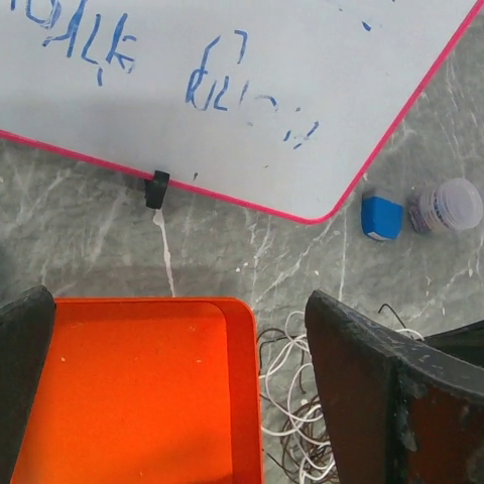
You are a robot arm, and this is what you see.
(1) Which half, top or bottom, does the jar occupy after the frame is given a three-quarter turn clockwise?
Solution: top
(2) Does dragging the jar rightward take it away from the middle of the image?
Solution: yes
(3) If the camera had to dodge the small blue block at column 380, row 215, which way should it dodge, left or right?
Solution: left
